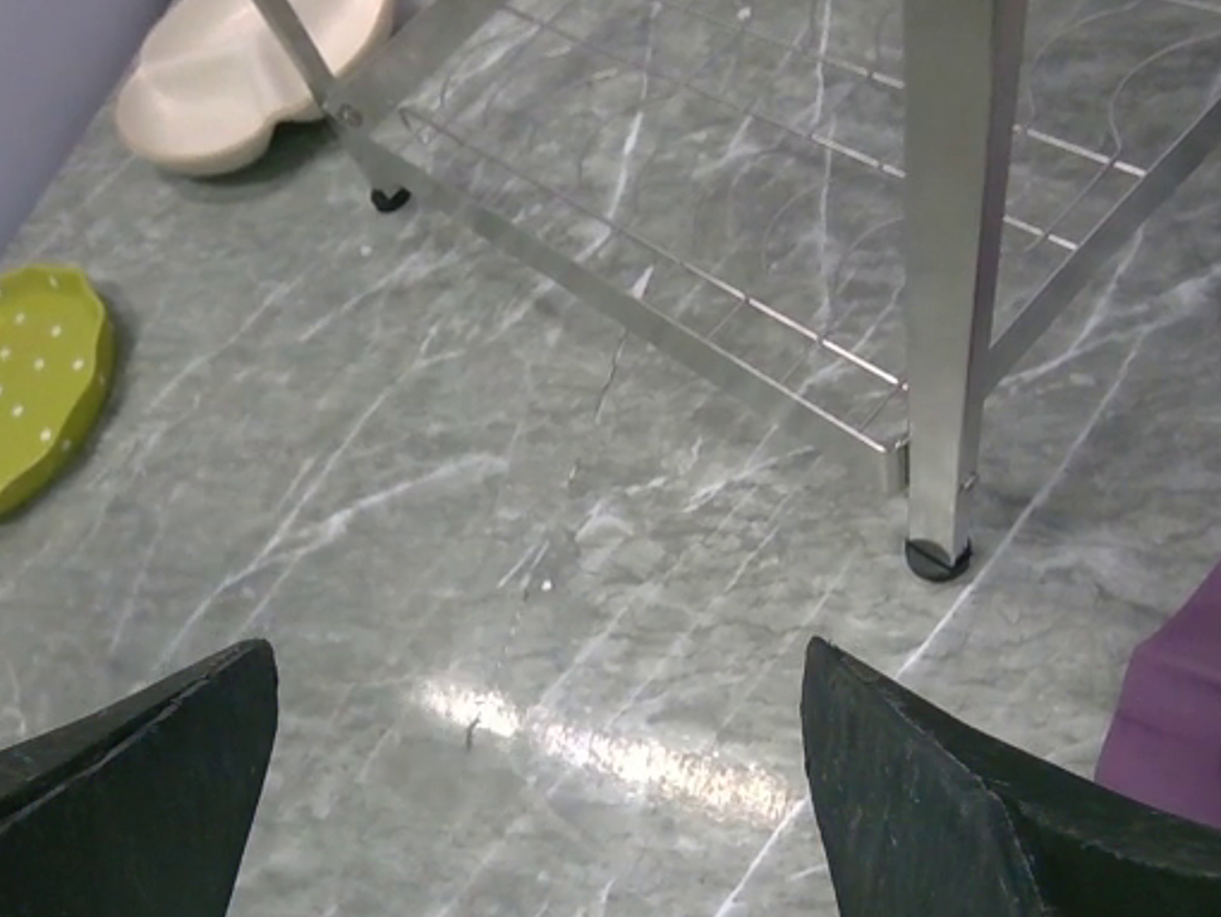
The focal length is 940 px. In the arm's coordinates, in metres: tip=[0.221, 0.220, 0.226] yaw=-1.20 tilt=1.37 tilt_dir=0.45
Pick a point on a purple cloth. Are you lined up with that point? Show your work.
Purple cloth: at (1210, 741)
Where the gripper would land, going straight down: (774, 874)
Error right in the image ≈ 0.141 m
Error up in the image ≈ 0.032 m
Image right, in the arm's axes = (cos(yaw), sin(yaw)) = (cos(-1.20), sin(-1.20)) = (0.362, -0.932)
Image up, in the arm's axes = (-sin(yaw), cos(yaw)) = (0.932, 0.362)
Move = error right × image right + error up × image up = 0.141 × (0.362, -0.932) + 0.032 × (0.932, 0.362) = (0.081, -0.120) m
Target = tip + move = (0.221, 0.220) + (0.081, -0.120) = (0.302, 0.100) m
Length of the move = √(0.081² + (-0.120)²) = 0.145 m
Lined up (within 0.02 m)? 0.145 ≥ 0.02, so no
